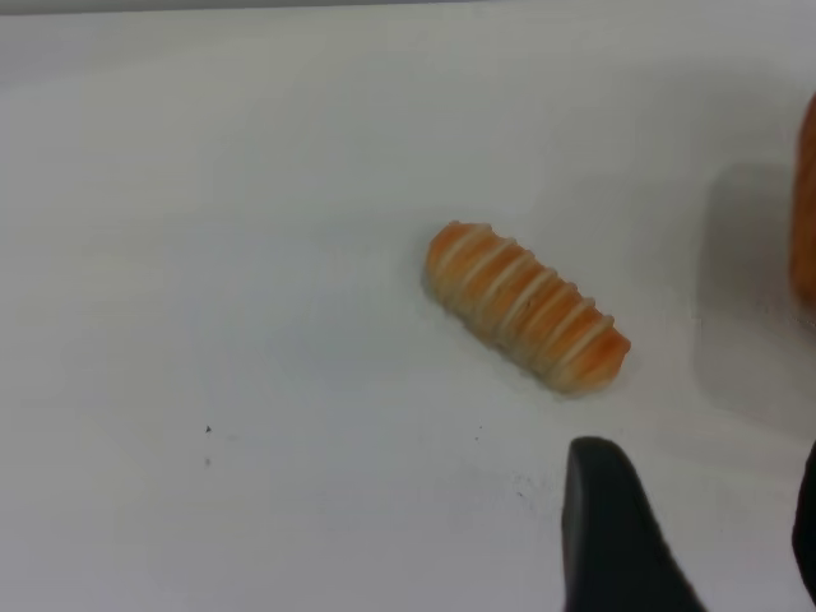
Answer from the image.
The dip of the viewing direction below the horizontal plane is 62°.
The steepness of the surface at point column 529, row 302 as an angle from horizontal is 9°.
